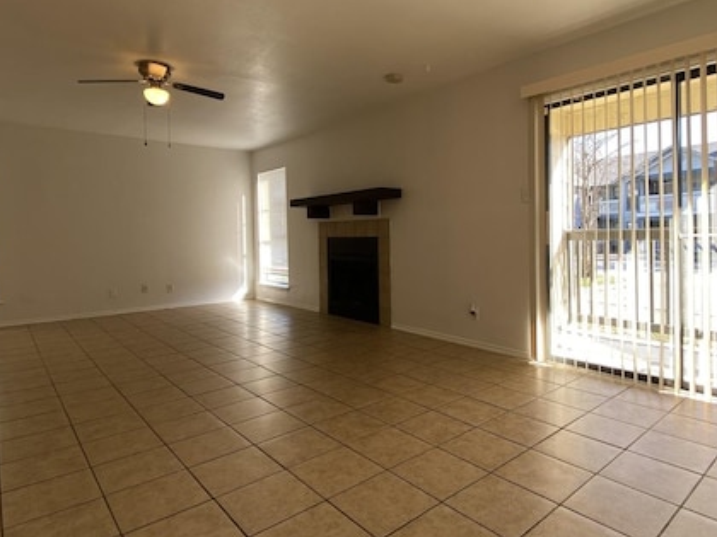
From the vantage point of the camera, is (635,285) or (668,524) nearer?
(668,524)

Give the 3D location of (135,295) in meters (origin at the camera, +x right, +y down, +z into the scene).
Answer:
(-3.36, 0.38, 7.17)

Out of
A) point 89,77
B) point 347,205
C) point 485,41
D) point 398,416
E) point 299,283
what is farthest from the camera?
point 299,283

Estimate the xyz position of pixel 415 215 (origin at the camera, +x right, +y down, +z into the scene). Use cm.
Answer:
(66, -61, 490)

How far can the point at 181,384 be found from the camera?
145 inches

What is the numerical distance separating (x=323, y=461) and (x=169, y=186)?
6.17 meters

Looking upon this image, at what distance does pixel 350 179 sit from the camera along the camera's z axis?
5850 mm

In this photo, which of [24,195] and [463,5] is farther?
[24,195]

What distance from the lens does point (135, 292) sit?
23.5 feet

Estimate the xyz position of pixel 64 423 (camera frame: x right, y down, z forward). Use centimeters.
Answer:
(-181, 95, 301)

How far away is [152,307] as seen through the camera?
7.31 m

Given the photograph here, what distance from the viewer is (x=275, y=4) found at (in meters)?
2.88

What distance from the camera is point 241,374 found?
3873 millimetres

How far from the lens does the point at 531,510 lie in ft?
6.07

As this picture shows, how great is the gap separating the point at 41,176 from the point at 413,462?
21.2 feet

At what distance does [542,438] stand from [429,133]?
10.7 feet

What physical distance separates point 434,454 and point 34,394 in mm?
3050

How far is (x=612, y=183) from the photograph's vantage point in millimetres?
3129

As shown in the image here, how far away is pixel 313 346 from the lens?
185 inches

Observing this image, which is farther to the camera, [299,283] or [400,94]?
[299,283]

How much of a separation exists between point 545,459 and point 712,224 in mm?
1871

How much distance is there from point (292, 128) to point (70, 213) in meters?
3.32

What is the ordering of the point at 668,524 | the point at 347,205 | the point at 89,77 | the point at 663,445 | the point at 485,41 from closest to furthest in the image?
the point at 668,524 → the point at 663,445 → the point at 485,41 → the point at 89,77 → the point at 347,205
